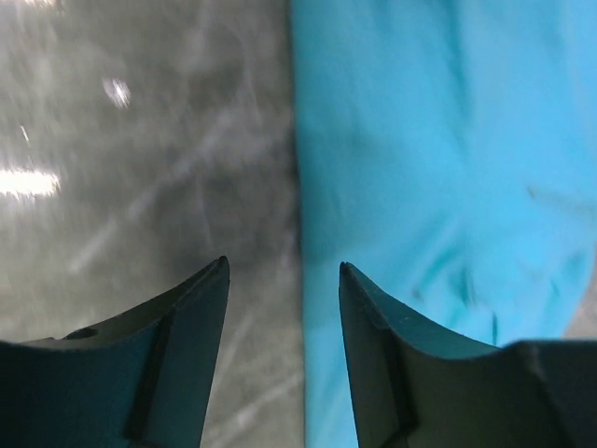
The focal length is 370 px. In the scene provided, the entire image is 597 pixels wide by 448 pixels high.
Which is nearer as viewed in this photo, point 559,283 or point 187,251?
point 187,251

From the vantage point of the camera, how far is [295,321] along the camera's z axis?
188 mm

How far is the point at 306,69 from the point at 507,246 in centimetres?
14.3

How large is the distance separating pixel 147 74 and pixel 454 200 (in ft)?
0.464

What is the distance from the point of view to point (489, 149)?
169mm

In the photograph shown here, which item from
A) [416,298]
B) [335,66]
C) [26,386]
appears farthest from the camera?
[416,298]

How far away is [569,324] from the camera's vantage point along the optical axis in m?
0.321

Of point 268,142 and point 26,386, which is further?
point 268,142

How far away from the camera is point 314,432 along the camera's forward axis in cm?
24.1

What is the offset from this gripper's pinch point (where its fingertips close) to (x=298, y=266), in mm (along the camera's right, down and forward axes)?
(7, 1, 23)

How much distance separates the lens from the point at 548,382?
31 millimetres

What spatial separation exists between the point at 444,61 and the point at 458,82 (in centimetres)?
1.2

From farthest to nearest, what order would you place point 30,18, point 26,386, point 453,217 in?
point 453,217
point 30,18
point 26,386

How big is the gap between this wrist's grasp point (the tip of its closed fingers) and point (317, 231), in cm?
2.4

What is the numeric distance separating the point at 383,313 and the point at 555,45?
15.3 cm

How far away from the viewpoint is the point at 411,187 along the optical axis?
0.539 ft

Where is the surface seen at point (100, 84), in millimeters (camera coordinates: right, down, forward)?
(-60, -43, 110)

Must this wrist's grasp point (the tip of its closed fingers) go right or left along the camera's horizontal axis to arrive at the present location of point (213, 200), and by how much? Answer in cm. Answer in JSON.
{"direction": "left", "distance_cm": 2.6}

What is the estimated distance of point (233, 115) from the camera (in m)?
0.129

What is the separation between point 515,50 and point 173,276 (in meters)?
0.171

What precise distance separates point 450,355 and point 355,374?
2.15 inches

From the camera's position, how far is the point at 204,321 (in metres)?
0.114

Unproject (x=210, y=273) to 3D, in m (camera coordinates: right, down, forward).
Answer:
(-0.030, 0.016, 0.124)

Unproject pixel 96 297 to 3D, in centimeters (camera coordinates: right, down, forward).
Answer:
(-7.8, 2.8, 14.1)

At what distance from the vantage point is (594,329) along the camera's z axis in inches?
13.75

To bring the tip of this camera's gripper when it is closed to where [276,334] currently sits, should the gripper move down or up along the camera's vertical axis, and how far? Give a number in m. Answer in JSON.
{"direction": "down", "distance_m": 0.038}

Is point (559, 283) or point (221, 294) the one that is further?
point (559, 283)
